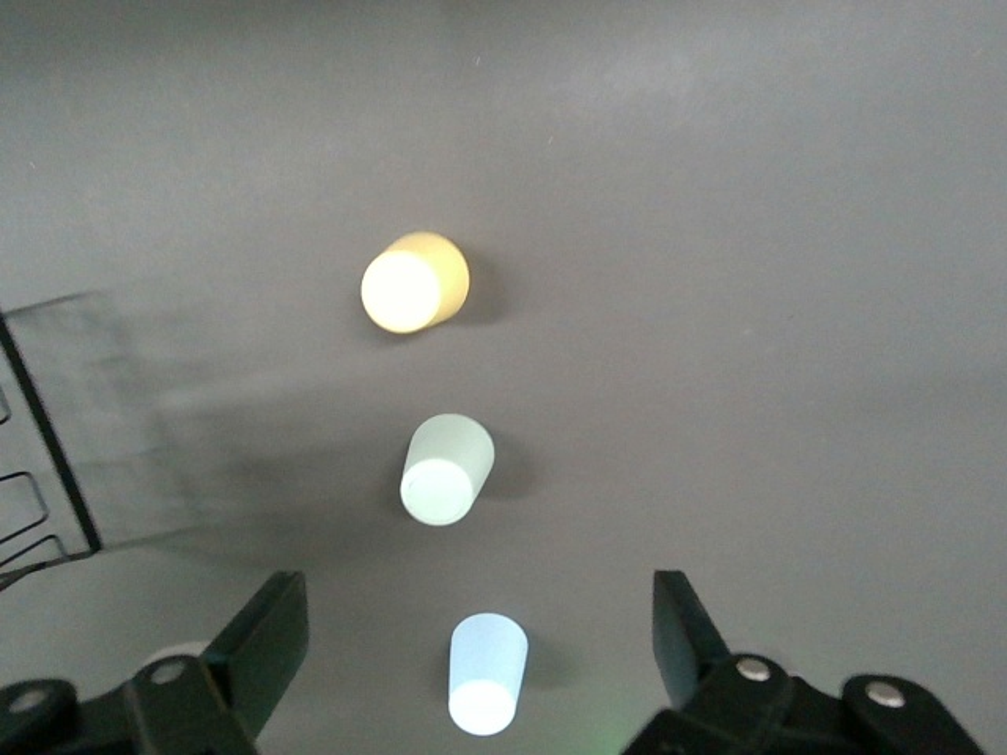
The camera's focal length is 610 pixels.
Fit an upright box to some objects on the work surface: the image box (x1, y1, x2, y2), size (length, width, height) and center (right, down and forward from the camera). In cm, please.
1. yellow cylinder: [360, 233, 470, 333], [6.8, 6.4, 8.6], [-6.5, -7.6, 46.9] cm
2. light blue cylinder: [448, 613, 529, 736], [6.6, 5.4, 9.3], [-1.3, 26.6, 55.7] cm

